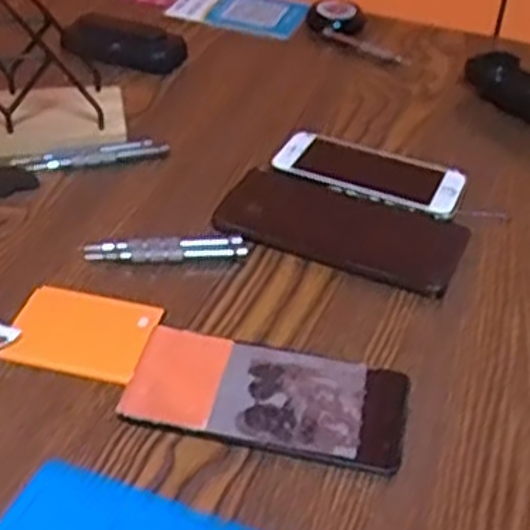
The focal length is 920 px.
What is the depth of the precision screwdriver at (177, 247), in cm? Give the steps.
Edge pixels: (82, 254), (252, 246)
Physical size parallel to the image plane ≈ 11.0 cm
Apparent size = √((252 − 82)² + (254 − 246)²) = 170 px
Distance from the camera = focal length × physical size / apparent size = 920 × 11.0 / 170 = 59.5 cm
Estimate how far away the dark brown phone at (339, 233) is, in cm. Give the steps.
Edge pixels: (221, 200), (458, 267)
Physical size parallel to the image plane ≈ 16.8 cm
Apparent size = √((458 − 221)² + (267 − 200)²) = 246 px
Distance from the camera = focal length × physical size / apparent size = 920 × 16.8 / 246 = 62.8 cm
